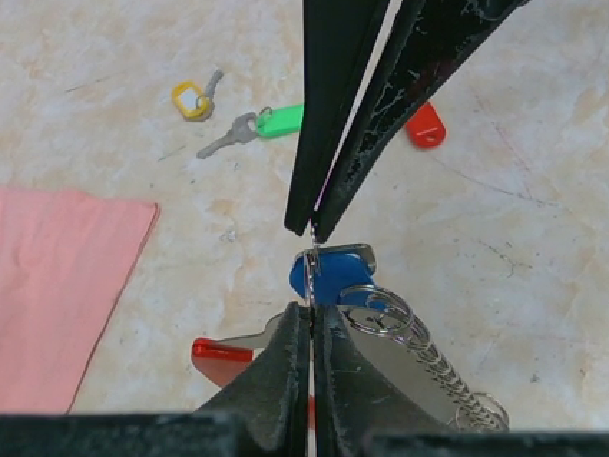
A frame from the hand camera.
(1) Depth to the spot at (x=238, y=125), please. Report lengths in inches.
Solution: Around 16.5 in.
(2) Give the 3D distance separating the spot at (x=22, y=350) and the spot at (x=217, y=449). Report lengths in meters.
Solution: Around 0.387 m.
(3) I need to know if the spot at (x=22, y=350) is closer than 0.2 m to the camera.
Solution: No.
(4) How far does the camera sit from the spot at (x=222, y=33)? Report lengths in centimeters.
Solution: Around 48.7 cm.
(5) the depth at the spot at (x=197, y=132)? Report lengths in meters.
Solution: Around 0.432 m.
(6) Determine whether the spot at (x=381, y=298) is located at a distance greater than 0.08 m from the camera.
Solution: Yes.
